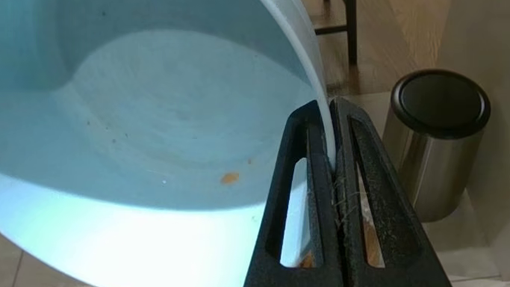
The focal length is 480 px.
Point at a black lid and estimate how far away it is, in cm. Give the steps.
Location: (437, 100)
Opposite edges: (391, 104), (489, 104)
Size in the image = 489 − 391 = 98 px
Physical size ≈ 19.8 cm
Distance from the camera = focal length × physical size / size in the image = 480 × 19.8 / 98 = 97.0 cm
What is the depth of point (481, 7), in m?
1.022
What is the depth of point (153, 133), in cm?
18.3
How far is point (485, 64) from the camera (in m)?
1.023
